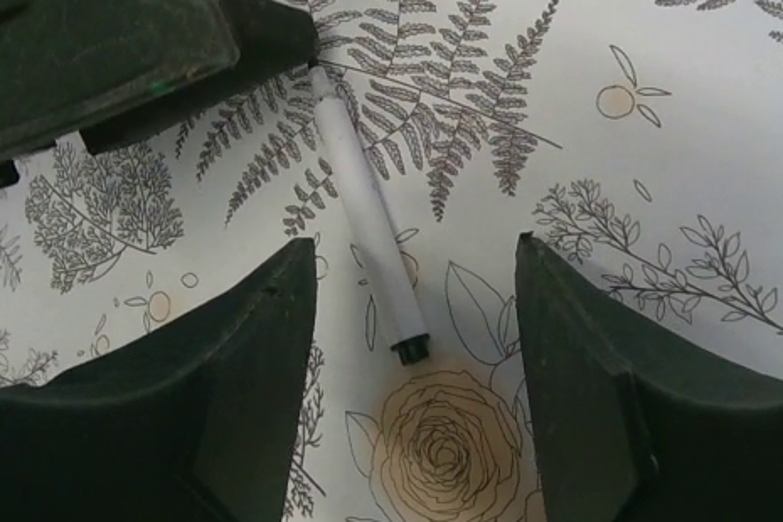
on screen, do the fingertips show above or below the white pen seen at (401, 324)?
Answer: above
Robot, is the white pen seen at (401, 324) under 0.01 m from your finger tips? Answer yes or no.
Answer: no
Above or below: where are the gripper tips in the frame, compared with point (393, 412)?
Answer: above
